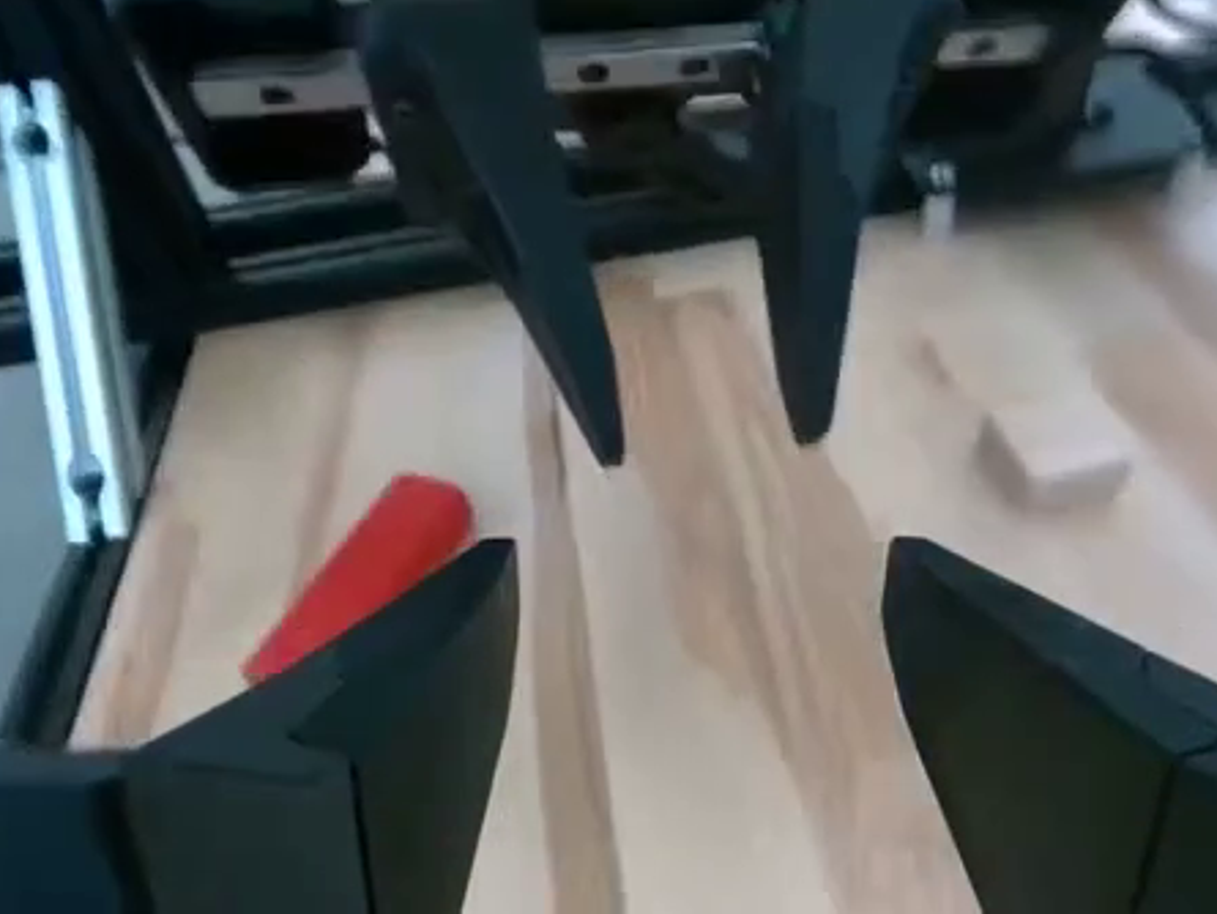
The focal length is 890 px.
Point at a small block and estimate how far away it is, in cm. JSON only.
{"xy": [1057, 447], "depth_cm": 25.6}
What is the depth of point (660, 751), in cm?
21.9
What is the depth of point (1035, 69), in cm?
19.0
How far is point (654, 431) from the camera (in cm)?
30.1
